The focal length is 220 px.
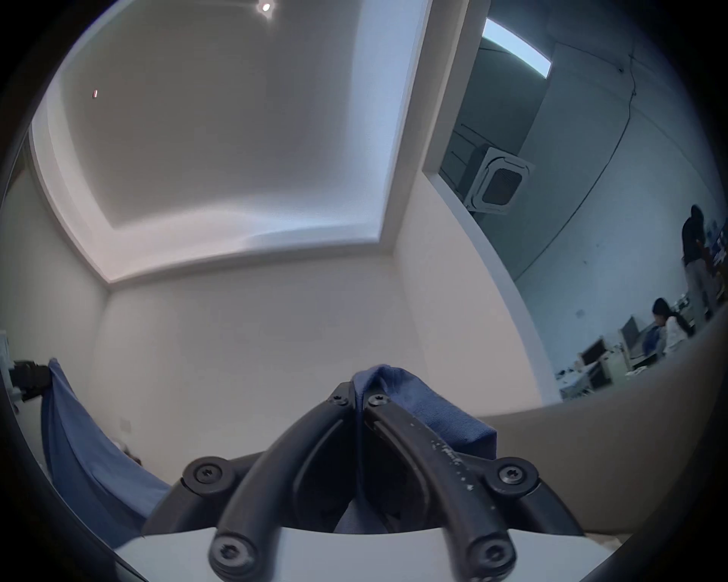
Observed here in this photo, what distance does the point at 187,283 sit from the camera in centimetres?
150.2

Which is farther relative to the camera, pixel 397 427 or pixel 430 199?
pixel 430 199

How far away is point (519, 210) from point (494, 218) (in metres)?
0.95

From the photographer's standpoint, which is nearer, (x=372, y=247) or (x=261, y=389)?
(x=261, y=389)

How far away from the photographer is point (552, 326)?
3.72 metres

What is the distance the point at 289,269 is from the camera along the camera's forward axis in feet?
5.57

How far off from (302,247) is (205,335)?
103.7 centimetres

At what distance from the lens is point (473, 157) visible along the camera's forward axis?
2.37 meters

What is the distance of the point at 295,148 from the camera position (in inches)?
46.58

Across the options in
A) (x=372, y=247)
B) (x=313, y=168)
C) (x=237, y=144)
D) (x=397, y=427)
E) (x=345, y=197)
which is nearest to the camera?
(x=397, y=427)

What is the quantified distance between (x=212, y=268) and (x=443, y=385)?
78.52 inches

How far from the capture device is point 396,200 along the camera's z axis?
140.9 cm

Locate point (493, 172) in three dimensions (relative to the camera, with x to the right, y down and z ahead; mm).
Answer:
(1774, -1625, 2311)

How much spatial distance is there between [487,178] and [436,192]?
7.004 ft

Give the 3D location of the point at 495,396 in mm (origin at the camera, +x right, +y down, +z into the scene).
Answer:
(558, 447, 740)

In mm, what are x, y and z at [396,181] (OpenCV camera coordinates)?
(212, -716, 1278)

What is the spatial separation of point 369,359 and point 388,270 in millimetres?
778

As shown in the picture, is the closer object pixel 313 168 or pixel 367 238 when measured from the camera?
pixel 313 168

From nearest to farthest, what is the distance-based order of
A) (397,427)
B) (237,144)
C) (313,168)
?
(397,427), (237,144), (313,168)

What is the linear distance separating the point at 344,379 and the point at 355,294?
0.64 meters

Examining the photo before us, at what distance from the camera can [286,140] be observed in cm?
111.2

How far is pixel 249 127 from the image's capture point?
0.96 metres

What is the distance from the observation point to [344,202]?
1.68 meters
